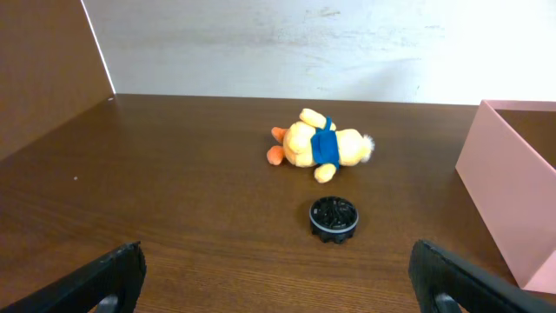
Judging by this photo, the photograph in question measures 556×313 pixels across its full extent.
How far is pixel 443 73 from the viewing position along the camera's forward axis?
534mm

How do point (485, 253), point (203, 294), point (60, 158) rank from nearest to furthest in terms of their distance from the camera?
1. point (203, 294)
2. point (485, 253)
3. point (60, 158)

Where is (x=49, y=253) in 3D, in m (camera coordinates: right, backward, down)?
(-0.248, -0.301, 0.104)

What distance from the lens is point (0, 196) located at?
385mm

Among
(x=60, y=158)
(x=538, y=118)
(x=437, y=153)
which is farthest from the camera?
(x=60, y=158)

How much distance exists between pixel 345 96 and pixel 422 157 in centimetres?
23.0

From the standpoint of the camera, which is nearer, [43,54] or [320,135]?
[320,135]

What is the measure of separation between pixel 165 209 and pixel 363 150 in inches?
10.53

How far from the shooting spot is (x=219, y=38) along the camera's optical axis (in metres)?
0.570

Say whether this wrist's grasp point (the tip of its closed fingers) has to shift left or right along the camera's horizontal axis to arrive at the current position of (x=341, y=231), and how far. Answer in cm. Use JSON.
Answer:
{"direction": "right", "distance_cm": 6.4}

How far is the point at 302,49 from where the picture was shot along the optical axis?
552 millimetres

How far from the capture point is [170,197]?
1.205 feet

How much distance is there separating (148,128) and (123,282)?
500mm

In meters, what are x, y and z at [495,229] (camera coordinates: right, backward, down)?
(0.225, -0.290, 0.075)

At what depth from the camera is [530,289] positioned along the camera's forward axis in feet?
0.806

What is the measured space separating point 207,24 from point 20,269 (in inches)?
19.00

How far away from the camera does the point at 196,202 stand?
359 mm

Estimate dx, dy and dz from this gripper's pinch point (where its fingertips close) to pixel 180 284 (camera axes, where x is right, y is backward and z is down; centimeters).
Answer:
(-9.3, -17.0, 8.7)

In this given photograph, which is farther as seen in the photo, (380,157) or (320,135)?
(380,157)

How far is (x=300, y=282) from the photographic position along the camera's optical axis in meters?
0.263

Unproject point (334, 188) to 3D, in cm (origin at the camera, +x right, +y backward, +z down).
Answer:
(7.1, -37.1, 4.1)

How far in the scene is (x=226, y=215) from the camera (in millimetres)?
338

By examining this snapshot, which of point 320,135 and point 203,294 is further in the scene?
point 320,135

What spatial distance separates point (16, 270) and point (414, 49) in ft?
2.129

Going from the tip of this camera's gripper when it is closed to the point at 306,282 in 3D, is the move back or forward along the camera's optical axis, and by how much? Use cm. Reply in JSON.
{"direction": "forward", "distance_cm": 16.7}

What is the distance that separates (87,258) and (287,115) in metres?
0.385

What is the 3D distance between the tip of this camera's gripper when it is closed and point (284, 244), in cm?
21.3
